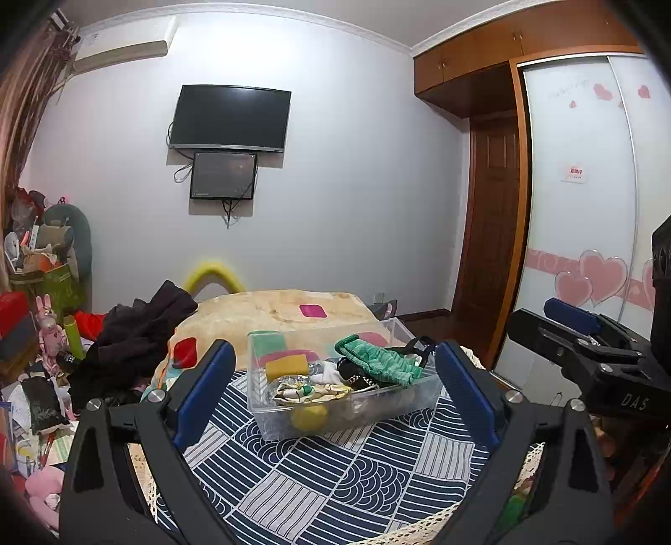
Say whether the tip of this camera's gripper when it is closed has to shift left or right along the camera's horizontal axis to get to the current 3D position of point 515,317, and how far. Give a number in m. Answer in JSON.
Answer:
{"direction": "right", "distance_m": 0.103}

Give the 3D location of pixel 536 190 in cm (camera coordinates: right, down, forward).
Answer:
(108.0, -43.0, 103.3)

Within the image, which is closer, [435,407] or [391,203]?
[435,407]

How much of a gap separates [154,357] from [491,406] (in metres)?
0.826

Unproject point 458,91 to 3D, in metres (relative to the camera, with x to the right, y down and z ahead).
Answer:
(0.979, -1.432, 1.521)

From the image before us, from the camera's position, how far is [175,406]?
0.066m

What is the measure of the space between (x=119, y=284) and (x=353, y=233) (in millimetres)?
1706

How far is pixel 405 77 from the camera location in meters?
1.706

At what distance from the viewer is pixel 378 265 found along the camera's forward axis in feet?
6.624

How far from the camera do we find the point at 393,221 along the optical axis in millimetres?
1975

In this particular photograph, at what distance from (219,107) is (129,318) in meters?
1.270

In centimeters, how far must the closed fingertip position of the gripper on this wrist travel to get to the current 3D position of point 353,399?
18.4

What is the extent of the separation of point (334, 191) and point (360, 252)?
494 mm

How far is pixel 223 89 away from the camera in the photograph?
1190 mm

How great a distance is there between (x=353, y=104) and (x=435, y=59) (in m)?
0.862

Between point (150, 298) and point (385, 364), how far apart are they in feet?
5.486

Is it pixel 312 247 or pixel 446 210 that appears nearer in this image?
pixel 312 247

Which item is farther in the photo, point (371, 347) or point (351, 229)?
point (351, 229)

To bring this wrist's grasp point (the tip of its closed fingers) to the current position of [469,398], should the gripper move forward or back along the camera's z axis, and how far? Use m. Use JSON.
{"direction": "back", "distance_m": 0.047}

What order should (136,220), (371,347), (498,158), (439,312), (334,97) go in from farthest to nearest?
(439,312) → (498,158) → (334,97) → (136,220) → (371,347)

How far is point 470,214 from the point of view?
214.5cm

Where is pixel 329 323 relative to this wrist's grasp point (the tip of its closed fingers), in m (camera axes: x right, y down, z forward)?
(-0.021, 0.143, 0.720)

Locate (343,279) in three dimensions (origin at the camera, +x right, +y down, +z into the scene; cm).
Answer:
(5.6, 6.8, 192.4)

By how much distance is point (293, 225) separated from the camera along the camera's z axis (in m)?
1.669

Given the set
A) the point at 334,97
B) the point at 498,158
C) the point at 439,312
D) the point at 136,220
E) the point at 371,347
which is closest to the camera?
the point at 371,347

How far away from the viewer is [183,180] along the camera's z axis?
4.289ft

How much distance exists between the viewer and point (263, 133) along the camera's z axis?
1379 mm
